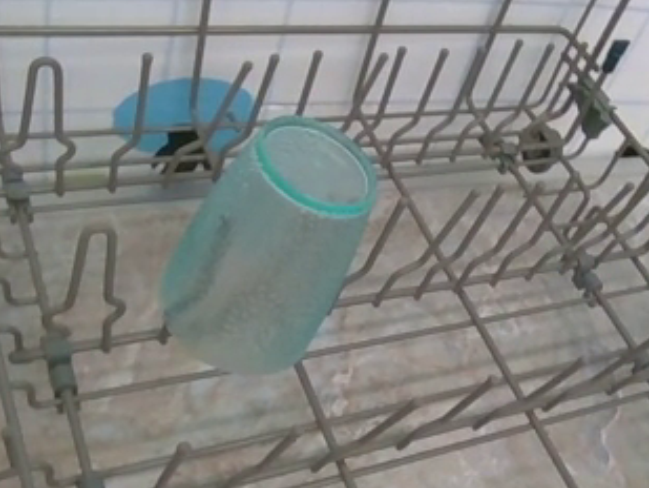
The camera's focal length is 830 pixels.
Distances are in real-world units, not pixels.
### Checking: how far is pixel column 166, row 72 from pixel column 597, row 306?
~31 cm.

### Checking: how far is pixel column 566, row 104 from pixel column 108, row 102?
~32 cm.

### Checking: how far is pixel column 206, row 356 from pixel column 589, row 316?
~27 cm.

### please estimate depth for pixel column 566, row 104
~61 cm.

### What's the z-distance of pixel column 589, row 316 from the camera?
~52 cm.

### From the camera's point of view, which is nearer: pixel column 206, row 356 or pixel column 166, row 72?
Pixel column 206, row 356.

### Would you say pixel column 597, row 306 lies more than 40 cm from where the camera is? True or false?
True.

### Estimate the camera's range to pixel column 108, row 102.
~50 cm.

